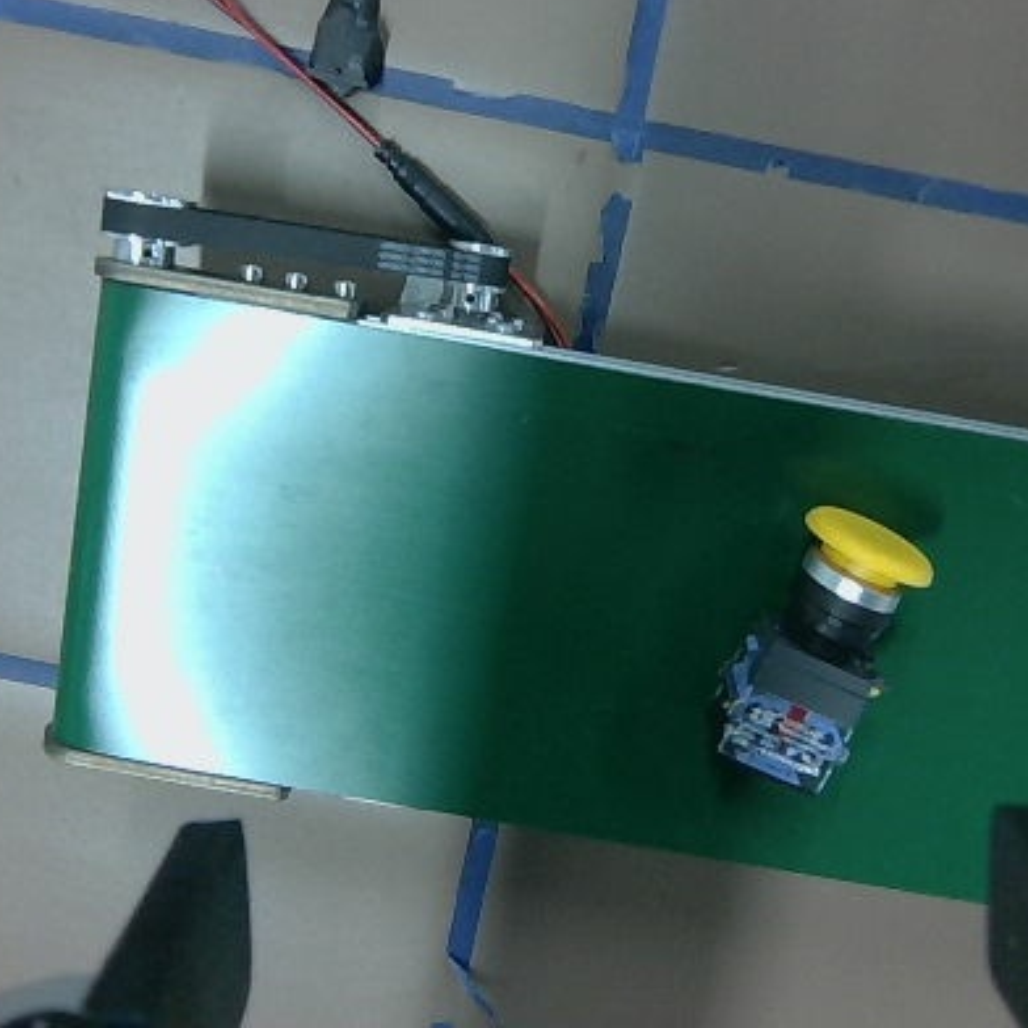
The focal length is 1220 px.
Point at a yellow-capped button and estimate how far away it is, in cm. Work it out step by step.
Location: (858, 544)
Opposite edges: (806, 521), (930, 583)
Apparent size = √((930 - 806)² + (583 - 521)²) = 139 px
True size ≈ 3.9 cm
Depth = focal length × true size / apparent size = 1220 × 3.9 / 139 = 34.2 cm
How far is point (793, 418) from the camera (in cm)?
36.2
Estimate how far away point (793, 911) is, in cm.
46.5
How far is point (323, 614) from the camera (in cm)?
37.4
